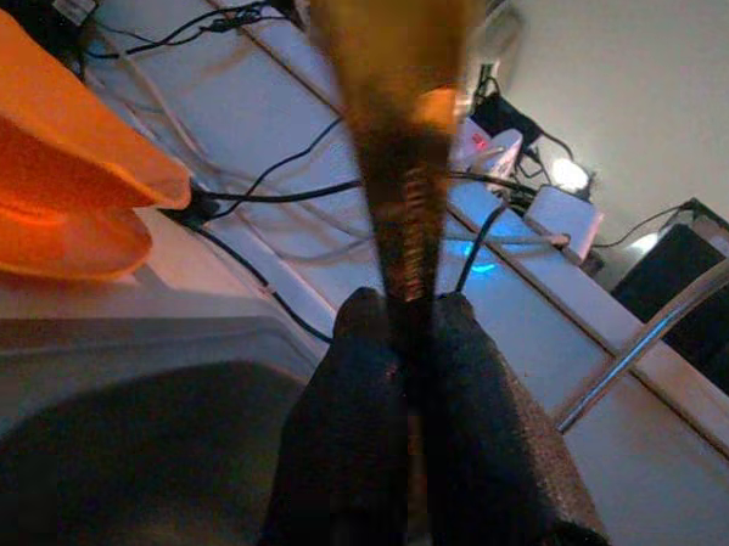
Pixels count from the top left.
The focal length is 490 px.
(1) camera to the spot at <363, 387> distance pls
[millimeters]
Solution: About 65 mm
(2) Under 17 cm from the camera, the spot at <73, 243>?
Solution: No
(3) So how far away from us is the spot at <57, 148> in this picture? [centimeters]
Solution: About 19.7 cm
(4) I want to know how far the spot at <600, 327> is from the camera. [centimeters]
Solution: About 45.8 cm
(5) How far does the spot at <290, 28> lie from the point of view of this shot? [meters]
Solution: About 0.529 m
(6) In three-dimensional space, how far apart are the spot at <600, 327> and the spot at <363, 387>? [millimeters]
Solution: About 453 mm
